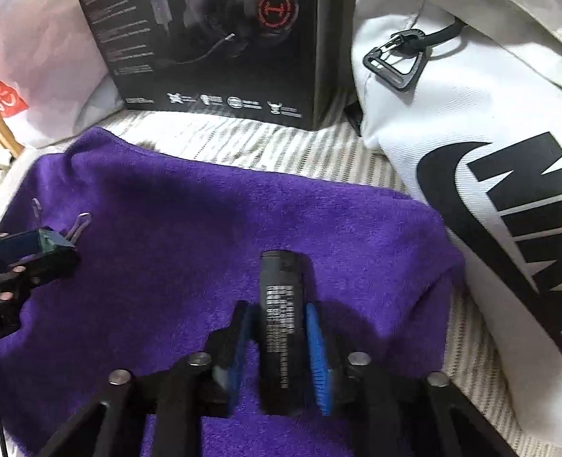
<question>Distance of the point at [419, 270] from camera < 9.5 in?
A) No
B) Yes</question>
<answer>B)</answer>
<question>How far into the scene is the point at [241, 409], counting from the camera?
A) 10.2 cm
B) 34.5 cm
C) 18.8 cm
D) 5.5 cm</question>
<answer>A)</answer>
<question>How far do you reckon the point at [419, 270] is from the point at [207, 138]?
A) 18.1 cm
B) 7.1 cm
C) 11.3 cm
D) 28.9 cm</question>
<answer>A)</answer>
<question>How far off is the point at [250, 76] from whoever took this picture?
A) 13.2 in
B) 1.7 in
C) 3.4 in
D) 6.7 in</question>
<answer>D)</answer>
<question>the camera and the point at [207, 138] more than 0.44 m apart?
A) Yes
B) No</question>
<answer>B)</answer>
